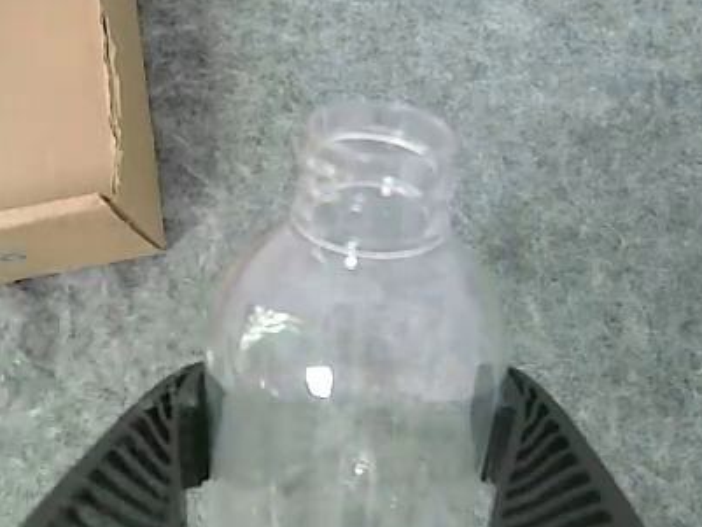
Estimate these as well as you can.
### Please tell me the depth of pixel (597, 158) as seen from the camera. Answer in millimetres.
The z-distance from the camera to pixel (597, 158) is 244 millimetres.

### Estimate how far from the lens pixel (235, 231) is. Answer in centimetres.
In camera coordinates, pixel (235, 231) has a depth of 25.3 centimetres.

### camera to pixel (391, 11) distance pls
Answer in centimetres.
The estimated depth of pixel (391, 11) from the camera is 26.2 centimetres.

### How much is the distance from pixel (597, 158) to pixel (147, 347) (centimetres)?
Pixel (597, 158) and pixel (147, 347) sit about 15.3 centimetres from each other.

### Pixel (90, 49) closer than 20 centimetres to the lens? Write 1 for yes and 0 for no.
0

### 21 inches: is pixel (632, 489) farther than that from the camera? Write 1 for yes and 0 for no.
0

